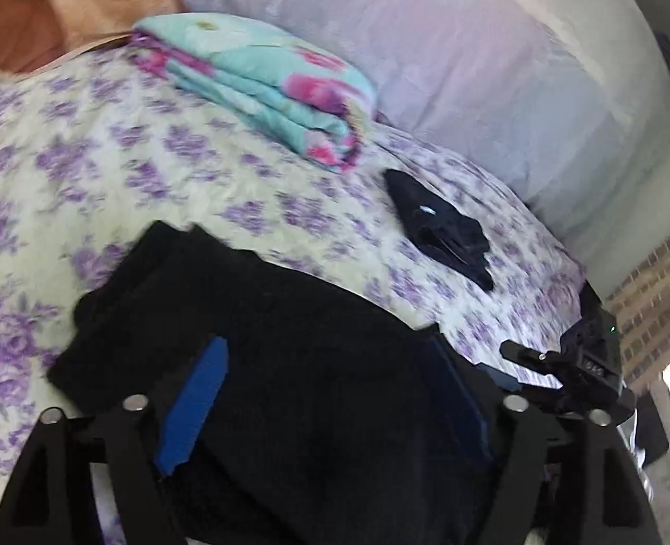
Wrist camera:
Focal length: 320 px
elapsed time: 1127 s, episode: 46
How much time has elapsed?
The elapsed time is 1127 s.
How far is the point at (408,18) located from pixel (161,424)? Roughly is fine.
892 mm
What depth does the camera see pixel (408,43) at? Roughly is fine.
648 mm
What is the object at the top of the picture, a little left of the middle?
It is a folded turquoise cloth or blanket with a pink floral pattern.
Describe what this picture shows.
A robot gripper's dark fingers with blue pads are over a black cloth item spread on a purple floral bed cover, with folded fabrics lying further back.
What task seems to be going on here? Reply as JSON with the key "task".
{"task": "folding clothes on a bed"}
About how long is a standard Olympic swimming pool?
50 metres
